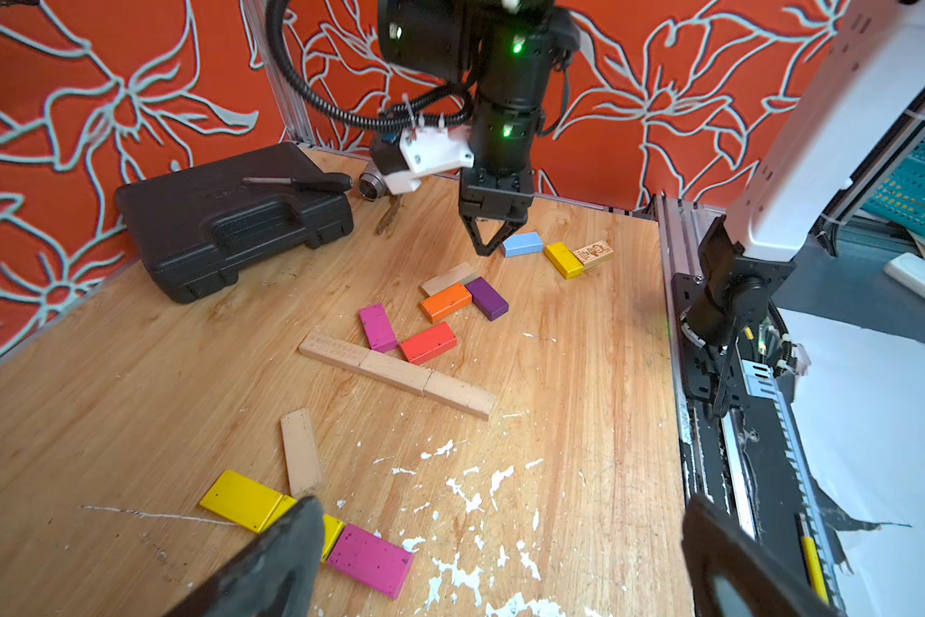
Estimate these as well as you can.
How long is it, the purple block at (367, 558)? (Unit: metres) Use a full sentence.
The real-world length of the purple block at (367, 558) comes to approximately 0.062 metres.
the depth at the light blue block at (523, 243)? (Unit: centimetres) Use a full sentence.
Along the camera's viewing axis, the light blue block at (523, 243) is 54.8 centimetres out.
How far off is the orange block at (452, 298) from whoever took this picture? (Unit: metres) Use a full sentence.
The estimated depth of the orange block at (452, 298) from the camera is 0.467 metres.
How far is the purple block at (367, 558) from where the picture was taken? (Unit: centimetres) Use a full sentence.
From where the picture was taken, the purple block at (367, 558) is about 28.4 centimetres away.
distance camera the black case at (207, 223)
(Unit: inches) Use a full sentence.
From where the picture was taken, the black case at (207, 223) is about 17.1 inches away.
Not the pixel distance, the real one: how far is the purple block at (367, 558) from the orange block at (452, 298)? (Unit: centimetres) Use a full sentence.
The distance separating the purple block at (367, 558) and the orange block at (452, 298) is roughly 27.2 centimetres.
